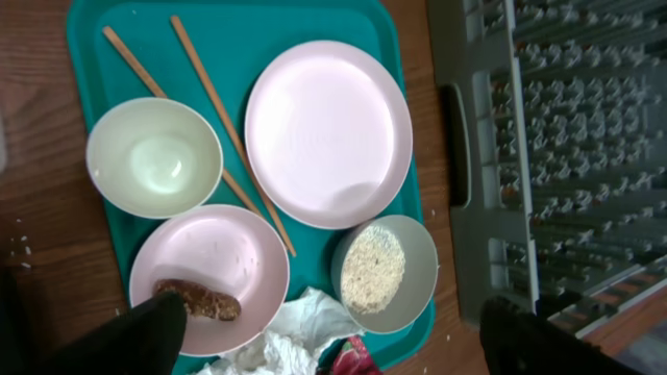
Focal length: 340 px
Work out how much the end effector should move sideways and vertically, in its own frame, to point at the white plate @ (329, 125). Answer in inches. left 0.2 in, then down 1.0 in
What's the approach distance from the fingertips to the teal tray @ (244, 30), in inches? approx. 10.9 in
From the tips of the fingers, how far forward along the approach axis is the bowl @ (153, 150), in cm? approx. 18.2 cm
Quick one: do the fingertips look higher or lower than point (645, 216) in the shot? lower
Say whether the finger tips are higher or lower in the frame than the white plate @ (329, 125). lower
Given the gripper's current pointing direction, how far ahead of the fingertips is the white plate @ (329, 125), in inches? approx. 10.8 in
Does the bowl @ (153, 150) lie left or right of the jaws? left
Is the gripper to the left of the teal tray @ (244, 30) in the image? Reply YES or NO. NO
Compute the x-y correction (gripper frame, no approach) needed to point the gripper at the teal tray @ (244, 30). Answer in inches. left 3.3 in, then up 2.6 in
